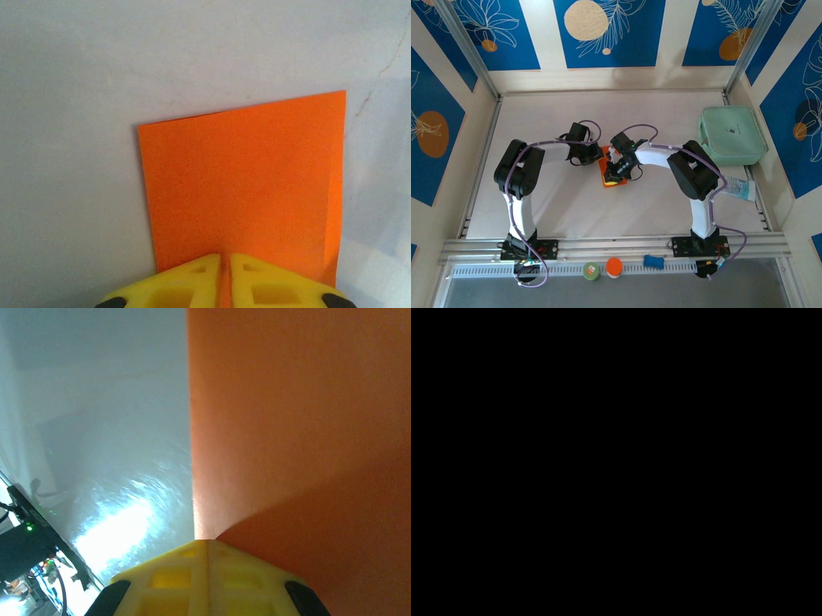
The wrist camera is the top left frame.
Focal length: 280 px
How much should the end effector move right or left, up or down, and forward or back to get to the fine hairline crack at pixel (392, 60)?
Go 0.090 meters right, 0.060 meters up and 0.085 meters forward.
